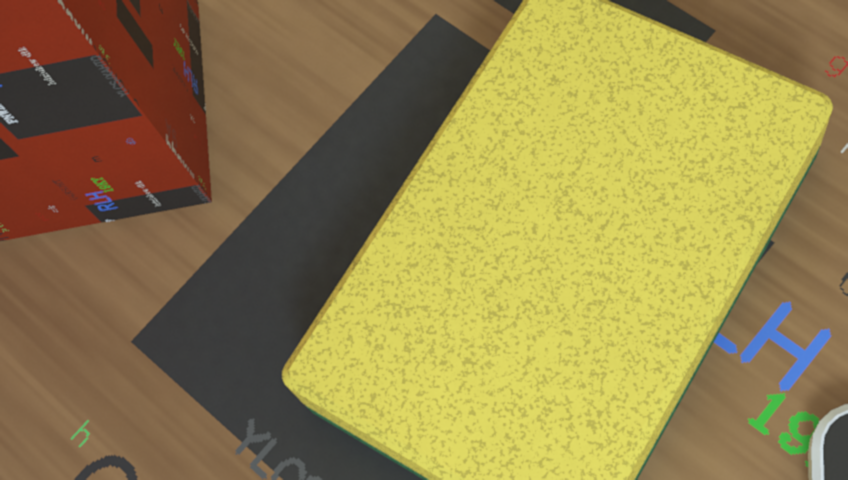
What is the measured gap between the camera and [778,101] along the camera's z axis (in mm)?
262

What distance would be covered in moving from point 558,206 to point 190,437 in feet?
0.32

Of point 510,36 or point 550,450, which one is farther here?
point 510,36

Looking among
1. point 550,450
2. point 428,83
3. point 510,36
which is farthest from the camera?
point 428,83

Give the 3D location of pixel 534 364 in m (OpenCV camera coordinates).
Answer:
(0.022, 0.025, 0.249)

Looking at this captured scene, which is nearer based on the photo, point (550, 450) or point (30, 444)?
point (550, 450)

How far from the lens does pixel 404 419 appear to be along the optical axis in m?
0.25

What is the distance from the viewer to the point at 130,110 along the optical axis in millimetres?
256

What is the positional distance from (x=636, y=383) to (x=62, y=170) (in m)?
0.13

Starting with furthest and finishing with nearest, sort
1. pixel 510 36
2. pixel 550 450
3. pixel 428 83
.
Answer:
pixel 428 83, pixel 510 36, pixel 550 450

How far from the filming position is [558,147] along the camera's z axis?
0.872 feet

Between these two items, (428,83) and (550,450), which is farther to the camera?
(428,83)

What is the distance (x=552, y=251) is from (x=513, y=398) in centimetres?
3.2

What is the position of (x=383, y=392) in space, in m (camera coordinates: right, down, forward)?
(-0.008, 0.031, 0.251)

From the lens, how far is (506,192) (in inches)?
10.38

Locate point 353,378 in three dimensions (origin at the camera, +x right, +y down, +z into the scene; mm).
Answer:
(-14, 28, 253)

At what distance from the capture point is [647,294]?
251 mm

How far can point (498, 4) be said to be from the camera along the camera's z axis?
31.0 cm

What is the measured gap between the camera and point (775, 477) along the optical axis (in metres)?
0.26

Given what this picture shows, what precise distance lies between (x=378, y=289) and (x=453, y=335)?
0.063ft

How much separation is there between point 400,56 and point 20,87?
0.10 m

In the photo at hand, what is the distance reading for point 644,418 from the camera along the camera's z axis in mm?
241
